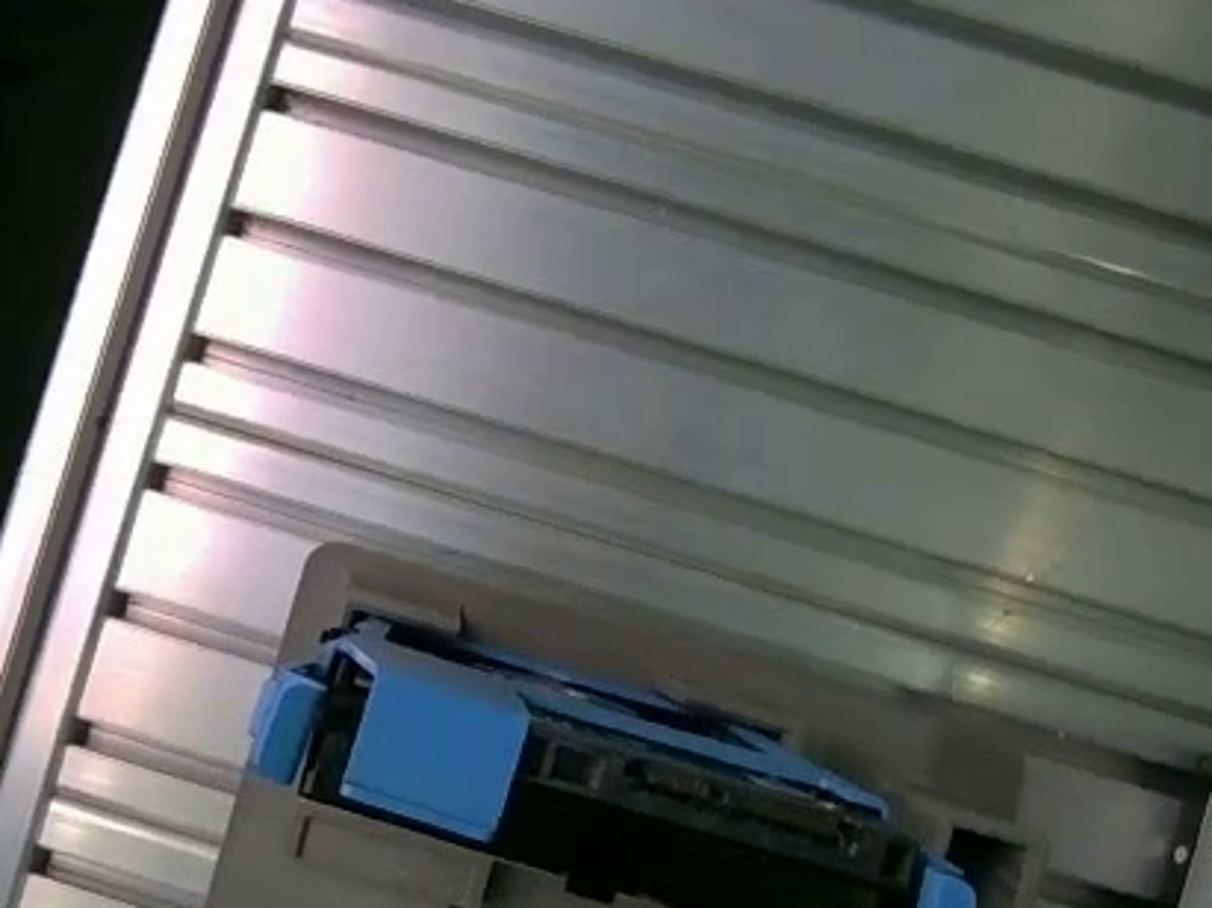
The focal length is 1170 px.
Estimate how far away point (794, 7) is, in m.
0.349
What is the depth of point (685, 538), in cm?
34.5
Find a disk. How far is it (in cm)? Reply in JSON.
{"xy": [641, 782], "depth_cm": 19.0}
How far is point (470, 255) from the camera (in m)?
0.348
